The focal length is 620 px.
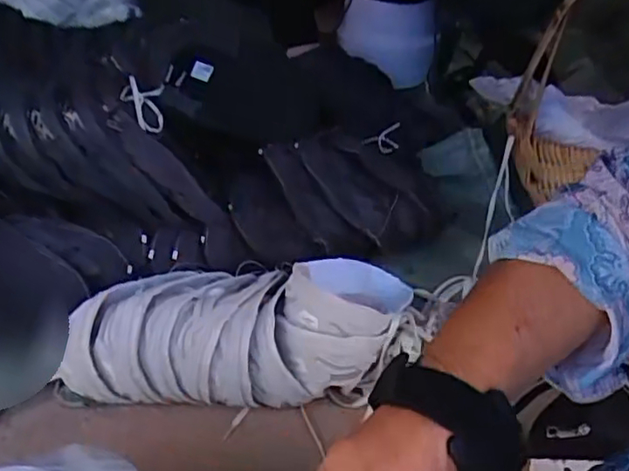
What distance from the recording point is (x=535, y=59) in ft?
2.89

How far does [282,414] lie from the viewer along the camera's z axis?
2.413ft

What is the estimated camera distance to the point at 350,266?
812mm

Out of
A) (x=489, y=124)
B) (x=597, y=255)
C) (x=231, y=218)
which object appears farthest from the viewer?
(x=489, y=124)

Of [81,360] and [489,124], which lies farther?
[489,124]

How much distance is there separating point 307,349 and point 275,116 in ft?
2.06

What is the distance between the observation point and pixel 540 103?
2.856 ft

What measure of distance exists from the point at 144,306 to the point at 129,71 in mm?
330

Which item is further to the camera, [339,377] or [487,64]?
[487,64]

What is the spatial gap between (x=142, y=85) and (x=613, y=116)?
626mm

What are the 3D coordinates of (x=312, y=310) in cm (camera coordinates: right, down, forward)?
(-0.2, 8.3, 69.4)

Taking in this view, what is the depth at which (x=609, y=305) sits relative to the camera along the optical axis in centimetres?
26.8

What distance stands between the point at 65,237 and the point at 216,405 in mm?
299

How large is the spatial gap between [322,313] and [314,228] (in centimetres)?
17.9

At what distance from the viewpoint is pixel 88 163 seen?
0.72m

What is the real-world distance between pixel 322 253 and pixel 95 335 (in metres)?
0.30

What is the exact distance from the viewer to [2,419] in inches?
29.51

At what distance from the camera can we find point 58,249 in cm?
81.3

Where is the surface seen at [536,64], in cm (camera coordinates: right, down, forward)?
(31.9, -24.5, 87.2)

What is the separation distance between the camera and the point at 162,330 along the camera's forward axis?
68.6 cm

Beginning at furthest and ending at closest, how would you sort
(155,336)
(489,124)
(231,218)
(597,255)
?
(489,124) → (231,218) → (155,336) → (597,255)

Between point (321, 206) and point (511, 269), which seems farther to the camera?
point (321, 206)

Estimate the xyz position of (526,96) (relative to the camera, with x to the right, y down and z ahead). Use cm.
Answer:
(31.1, -20.5, 89.3)
